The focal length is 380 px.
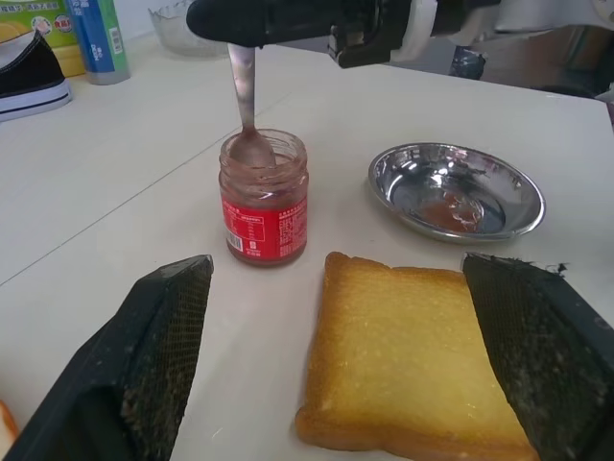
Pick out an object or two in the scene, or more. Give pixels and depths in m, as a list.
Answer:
- spoon (246, 107): 0.214 m
- jam (264, 199): 0.218 m

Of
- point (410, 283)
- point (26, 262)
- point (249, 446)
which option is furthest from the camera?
point (26, 262)

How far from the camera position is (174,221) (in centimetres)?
29.6

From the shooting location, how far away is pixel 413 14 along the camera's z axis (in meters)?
0.184

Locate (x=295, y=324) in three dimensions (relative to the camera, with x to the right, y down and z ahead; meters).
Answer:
(-0.007, 0.054, 0.227)

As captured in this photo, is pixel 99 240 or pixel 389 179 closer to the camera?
pixel 99 240

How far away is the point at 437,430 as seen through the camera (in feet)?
0.533

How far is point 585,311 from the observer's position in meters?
0.065

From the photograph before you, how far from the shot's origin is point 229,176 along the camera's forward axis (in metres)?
0.217

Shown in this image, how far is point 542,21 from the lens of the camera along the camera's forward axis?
19.8 centimetres

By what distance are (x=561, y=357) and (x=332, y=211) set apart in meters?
0.251

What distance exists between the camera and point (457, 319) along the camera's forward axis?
8.00 inches

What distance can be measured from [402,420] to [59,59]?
24.57 inches

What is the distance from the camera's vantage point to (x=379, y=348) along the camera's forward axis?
0.191m

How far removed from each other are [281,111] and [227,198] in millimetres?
268

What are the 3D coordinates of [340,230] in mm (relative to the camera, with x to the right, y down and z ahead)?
(25, -2, 292)

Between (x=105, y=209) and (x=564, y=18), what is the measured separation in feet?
1.091

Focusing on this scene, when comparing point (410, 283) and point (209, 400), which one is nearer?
point (209, 400)
